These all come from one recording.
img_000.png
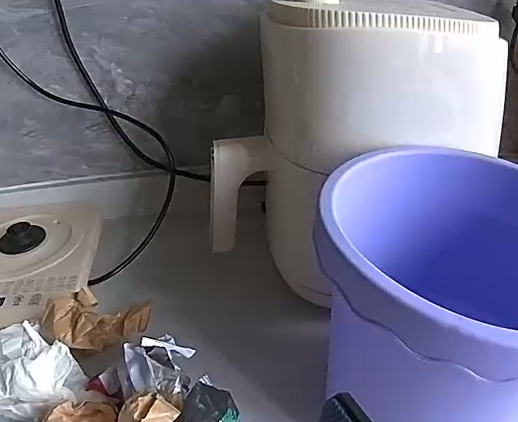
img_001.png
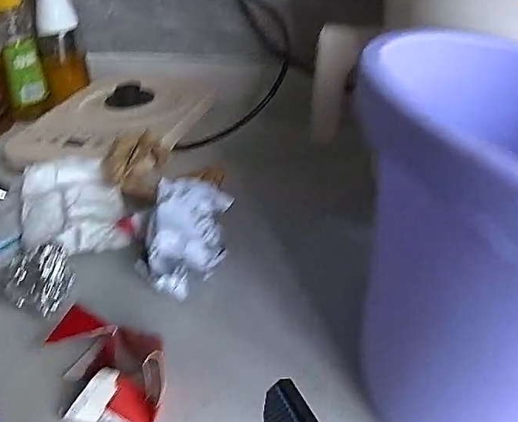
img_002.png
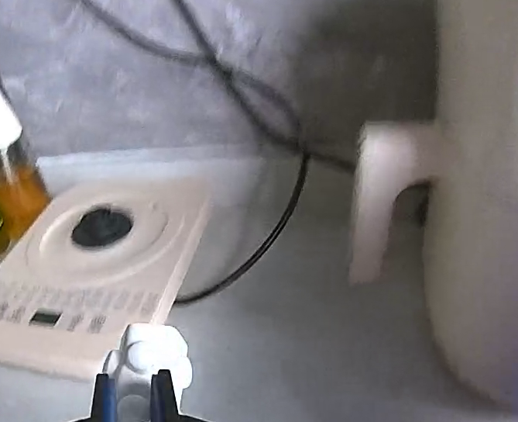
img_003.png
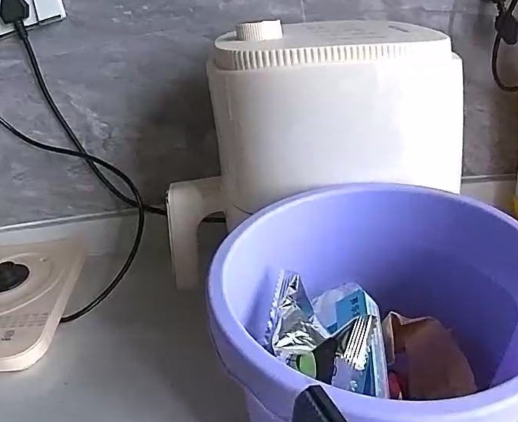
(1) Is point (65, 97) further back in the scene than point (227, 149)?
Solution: Yes
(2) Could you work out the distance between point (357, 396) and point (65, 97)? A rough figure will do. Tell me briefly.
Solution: I get 48 cm.
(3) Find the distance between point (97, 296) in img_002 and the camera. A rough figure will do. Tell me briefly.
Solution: Point (97, 296) in img_002 sits about 33 cm away.
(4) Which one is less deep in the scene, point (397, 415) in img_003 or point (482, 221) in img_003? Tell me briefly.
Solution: Closer: point (397, 415) in img_003
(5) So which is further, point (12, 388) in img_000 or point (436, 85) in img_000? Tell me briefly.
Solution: Point (436, 85) in img_000 lies farther out.
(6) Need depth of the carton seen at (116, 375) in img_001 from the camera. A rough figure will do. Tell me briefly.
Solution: That's 23 cm.
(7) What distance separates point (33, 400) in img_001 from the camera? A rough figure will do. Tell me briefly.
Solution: The camera is 23 cm from point (33, 400) in img_001.
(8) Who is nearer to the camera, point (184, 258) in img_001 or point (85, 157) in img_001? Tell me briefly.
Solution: Point (184, 258) in img_001 sits closer.
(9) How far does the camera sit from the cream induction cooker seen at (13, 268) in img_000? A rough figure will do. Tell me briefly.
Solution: I'd estimate 44 cm.
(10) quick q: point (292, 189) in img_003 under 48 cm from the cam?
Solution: Yes
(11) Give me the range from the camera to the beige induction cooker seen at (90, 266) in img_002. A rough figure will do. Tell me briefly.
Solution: 36 cm or so.
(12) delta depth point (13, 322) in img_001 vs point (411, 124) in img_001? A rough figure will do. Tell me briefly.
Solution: 14 cm, approximately.
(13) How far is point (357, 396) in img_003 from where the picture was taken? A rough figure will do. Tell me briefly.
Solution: Maybe 16 cm.
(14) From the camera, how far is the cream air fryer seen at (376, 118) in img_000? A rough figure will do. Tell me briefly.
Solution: About 33 cm from the camera.
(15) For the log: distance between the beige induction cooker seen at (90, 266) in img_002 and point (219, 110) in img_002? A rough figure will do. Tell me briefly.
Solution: Looks like 18 cm.
